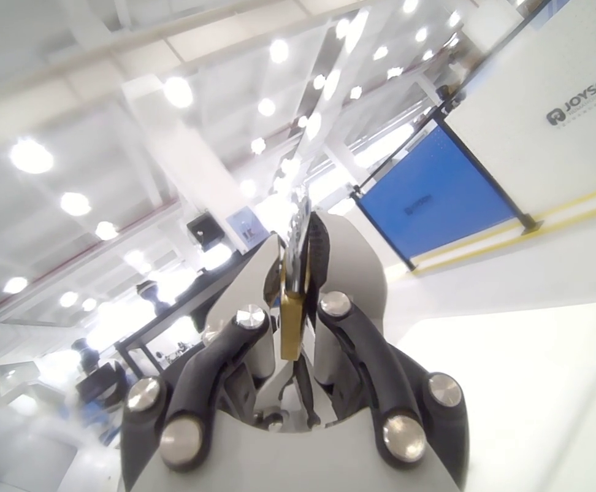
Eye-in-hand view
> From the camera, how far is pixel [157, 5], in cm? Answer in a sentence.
From the lens, pixel [157, 5] is about 268.9 cm away.
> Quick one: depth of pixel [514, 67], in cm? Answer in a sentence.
Pixel [514, 67] is at a depth of 163.4 cm.
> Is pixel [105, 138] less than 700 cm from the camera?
Yes.
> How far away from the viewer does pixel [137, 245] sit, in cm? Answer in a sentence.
Looking through the camera, pixel [137, 245] is about 533.5 cm away.
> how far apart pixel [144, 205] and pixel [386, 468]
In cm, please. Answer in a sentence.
The 3D distance between pixel [144, 205] and pixel [386, 468] comes to 539.0 cm.
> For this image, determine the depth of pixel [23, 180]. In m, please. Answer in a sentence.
The range from the camera to pixel [23, 180] is 3.049 m.
